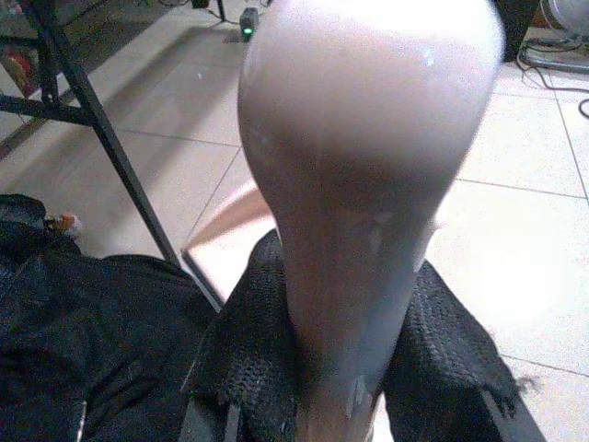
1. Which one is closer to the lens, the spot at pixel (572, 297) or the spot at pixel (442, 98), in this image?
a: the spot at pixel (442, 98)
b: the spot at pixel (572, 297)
a: the spot at pixel (442, 98)
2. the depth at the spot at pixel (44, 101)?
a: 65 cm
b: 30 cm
a: 65 cm
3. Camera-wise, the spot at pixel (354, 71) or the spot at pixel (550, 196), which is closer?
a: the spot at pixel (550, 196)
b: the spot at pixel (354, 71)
b: the spot at pixel (354, 71)
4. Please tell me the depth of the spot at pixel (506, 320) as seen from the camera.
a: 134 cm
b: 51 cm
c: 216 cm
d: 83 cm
d: 83 cm
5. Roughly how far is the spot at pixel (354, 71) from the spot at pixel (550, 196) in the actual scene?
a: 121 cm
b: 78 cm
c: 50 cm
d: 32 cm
a: 121 cm
